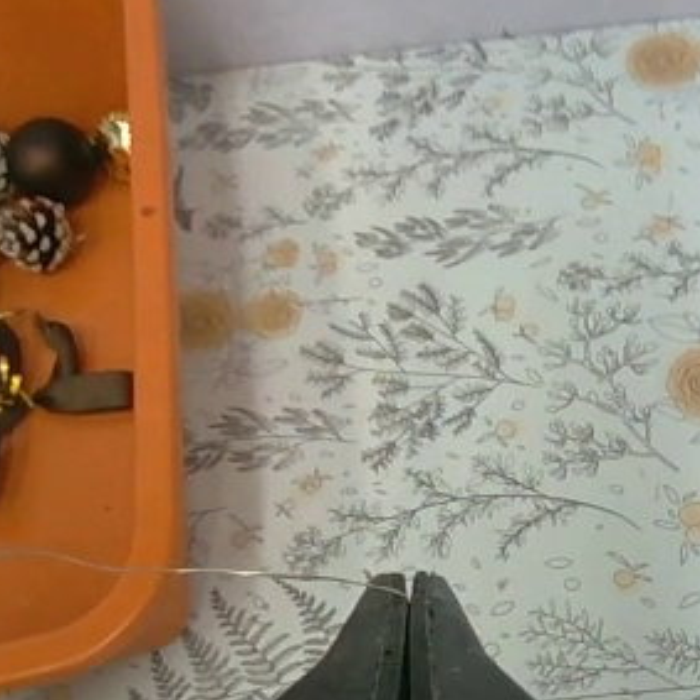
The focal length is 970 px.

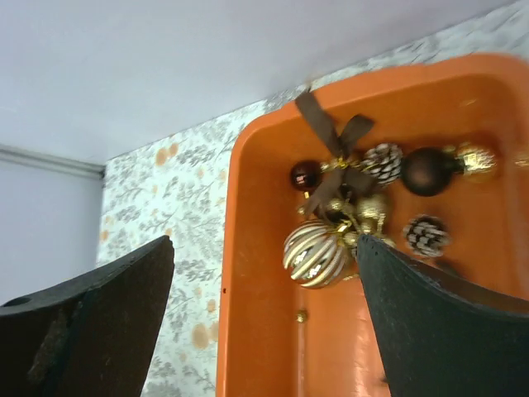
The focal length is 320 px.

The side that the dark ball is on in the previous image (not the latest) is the left.
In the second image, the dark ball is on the right.
